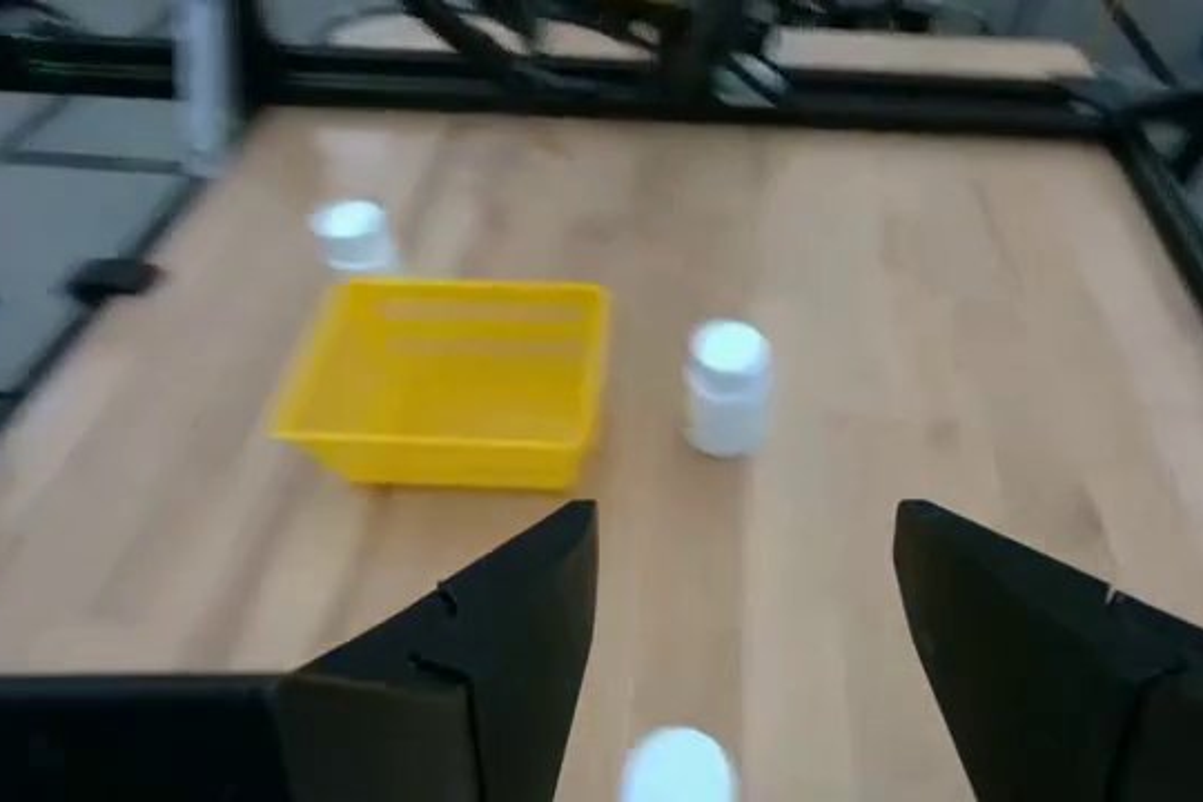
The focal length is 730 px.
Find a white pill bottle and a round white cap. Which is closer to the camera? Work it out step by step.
White pill bottle: pixel (727, 364), depth: about 35.3 cm
Round white cap: pixel (678, 769), depth: about 23.8 cm
Comparison: 23.8 < 35.3
Answer: round white cap
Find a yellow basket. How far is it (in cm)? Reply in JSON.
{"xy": [439, 393], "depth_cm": 42.9}
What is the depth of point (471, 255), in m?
0.508
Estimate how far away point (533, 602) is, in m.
0.074
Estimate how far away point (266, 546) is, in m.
0.365
